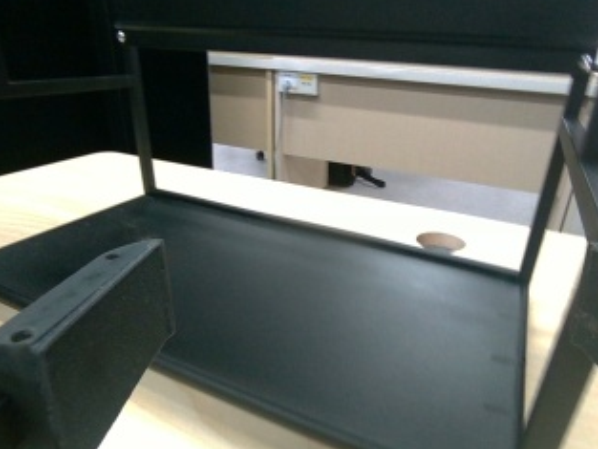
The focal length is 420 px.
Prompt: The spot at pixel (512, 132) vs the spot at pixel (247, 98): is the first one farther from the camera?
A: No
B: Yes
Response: A

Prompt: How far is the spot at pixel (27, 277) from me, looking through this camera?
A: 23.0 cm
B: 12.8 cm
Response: A

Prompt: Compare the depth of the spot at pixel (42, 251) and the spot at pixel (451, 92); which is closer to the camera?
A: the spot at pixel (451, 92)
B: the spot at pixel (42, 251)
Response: B

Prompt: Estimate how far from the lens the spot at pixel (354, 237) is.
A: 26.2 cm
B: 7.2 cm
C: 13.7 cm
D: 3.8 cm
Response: A

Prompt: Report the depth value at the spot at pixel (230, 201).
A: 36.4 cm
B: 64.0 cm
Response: A

